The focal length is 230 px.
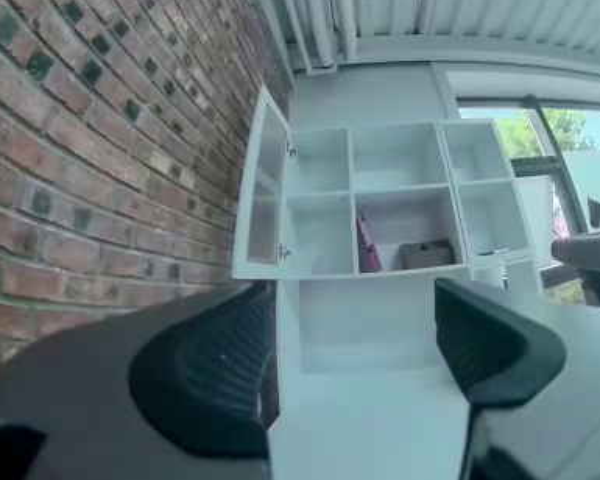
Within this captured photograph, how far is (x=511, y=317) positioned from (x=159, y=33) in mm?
725

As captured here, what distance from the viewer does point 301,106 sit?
4.537 ft

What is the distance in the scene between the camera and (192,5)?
454 millimetres

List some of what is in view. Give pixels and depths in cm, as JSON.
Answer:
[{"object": "door", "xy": [267, 201], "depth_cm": 80.7}]

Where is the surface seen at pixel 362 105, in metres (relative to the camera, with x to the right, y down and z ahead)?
(0.371, -0.847, 1.279)

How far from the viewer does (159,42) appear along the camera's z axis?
413 millimetres

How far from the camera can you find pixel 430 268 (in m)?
0.766

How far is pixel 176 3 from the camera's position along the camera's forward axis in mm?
406

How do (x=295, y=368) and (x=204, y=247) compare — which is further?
(x=295, y=368)

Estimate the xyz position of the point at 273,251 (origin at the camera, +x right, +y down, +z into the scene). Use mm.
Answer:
(-93, 42, 857)

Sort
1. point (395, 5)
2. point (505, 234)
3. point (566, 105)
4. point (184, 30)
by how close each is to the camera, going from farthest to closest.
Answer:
point (566, 105)
point (395, 5)
point (505, 234)
point (184, 30)

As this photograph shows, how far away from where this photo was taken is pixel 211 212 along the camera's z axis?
727mm

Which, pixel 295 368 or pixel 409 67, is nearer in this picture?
pixel 295 368

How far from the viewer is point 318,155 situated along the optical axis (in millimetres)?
1147

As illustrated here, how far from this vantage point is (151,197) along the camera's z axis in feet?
1.662

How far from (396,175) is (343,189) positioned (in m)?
0.281

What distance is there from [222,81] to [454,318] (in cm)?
88.8

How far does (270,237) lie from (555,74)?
8.086ft
